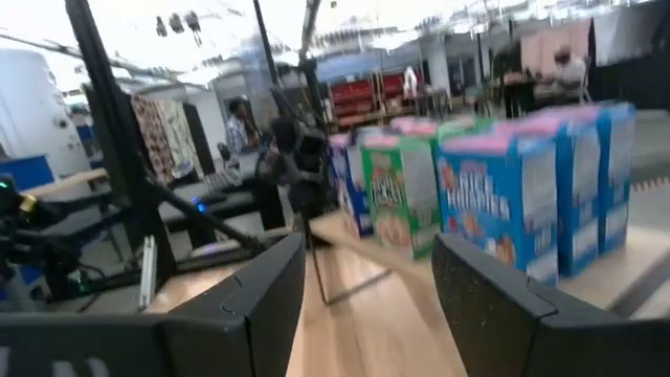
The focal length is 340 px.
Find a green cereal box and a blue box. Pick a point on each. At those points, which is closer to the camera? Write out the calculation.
Green cereal box: pixel (399, 168), depth: about 34.0 cm
Blue box: pixel (618, 114), depth: about 28.3 cm
Depths: 28.3 < 34.0
Closer to the camera: blue box
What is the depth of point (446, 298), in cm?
9.8
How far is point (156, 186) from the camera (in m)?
0.81
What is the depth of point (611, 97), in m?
4.29
